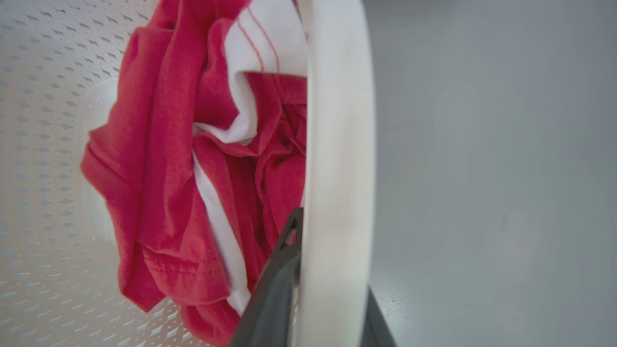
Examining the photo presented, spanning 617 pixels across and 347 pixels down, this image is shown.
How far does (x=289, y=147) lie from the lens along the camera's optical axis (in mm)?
123

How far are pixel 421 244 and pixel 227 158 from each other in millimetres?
161

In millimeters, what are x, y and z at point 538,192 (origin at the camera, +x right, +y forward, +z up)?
(166, 166, -13)

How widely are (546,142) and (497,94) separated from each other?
1.87 inches

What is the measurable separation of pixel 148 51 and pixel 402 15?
0.172 metres

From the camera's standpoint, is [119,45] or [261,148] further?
[119,45]

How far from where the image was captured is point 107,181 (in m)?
0.093

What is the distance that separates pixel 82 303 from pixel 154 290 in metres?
0.106

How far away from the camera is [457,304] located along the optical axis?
187 mm

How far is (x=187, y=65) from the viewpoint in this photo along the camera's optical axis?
9.9 centimetres

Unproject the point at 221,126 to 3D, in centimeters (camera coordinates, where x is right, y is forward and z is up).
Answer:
(-3.8, 10.8, 2.1)

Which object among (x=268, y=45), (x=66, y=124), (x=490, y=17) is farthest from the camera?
(x=66, y=124)

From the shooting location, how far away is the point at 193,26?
103 mm

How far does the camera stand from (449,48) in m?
0.171

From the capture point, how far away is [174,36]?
98 millimetres

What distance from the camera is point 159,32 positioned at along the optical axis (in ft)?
0.322

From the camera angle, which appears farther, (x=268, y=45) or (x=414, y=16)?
(x=414, y=16)

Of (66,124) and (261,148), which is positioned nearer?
(261,148)

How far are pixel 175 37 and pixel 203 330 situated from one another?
14.8 centimetres

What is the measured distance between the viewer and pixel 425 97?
17.7 cm

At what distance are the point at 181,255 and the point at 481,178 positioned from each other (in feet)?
0.654

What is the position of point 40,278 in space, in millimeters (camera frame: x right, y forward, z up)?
(-227, 191, -88)

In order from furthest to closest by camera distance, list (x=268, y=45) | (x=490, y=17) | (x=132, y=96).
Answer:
(x=490, y=17) → (x=132, y=96) → (x=268, y=45)
